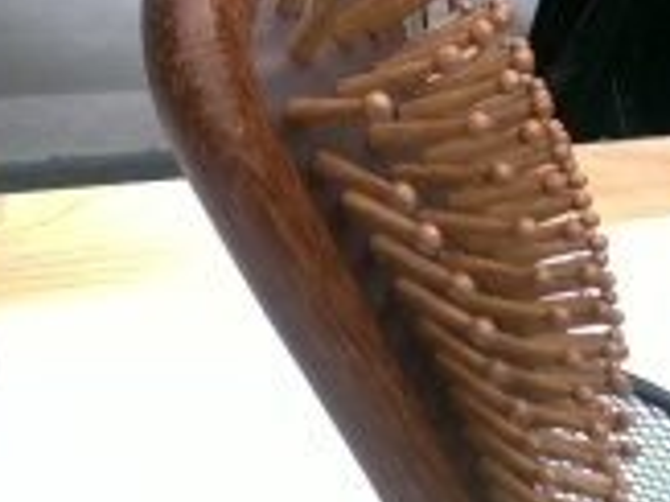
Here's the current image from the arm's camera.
Locate the brush and estimate the distance from the camera (millimeters). Don't guess: give 'unknown' if it isn't shown.

(322,224), 101 millimetres

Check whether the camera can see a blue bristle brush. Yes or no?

no

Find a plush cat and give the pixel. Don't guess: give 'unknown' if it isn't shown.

unknown

